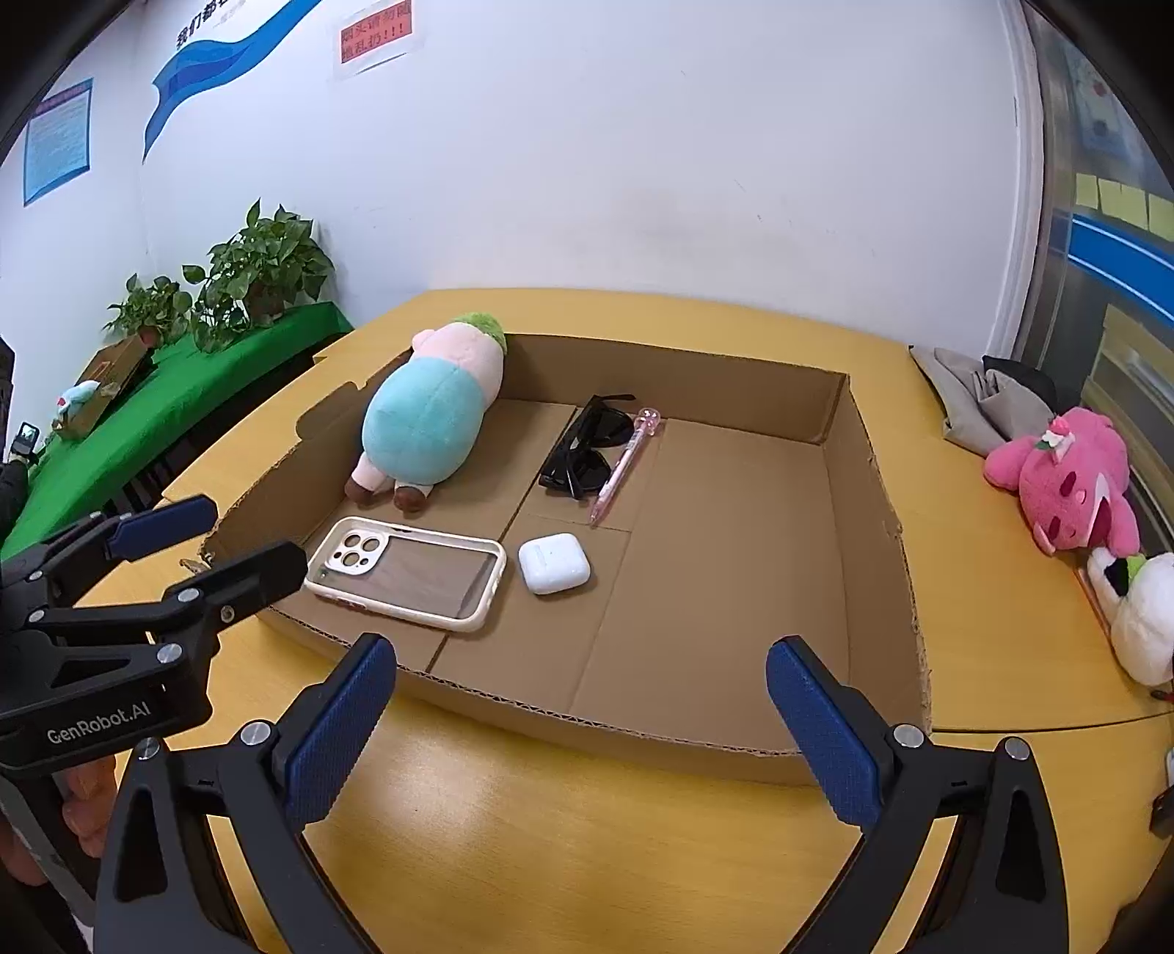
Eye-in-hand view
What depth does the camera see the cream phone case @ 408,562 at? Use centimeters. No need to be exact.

roughly 31 cm

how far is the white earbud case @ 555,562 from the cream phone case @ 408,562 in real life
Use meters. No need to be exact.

roughly 0.11 m

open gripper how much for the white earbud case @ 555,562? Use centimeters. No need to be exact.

roughly 4 cm

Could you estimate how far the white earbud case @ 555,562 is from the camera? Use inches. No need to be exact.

roughly 11 in

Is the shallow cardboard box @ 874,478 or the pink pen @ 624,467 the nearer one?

the shallow cardboard box

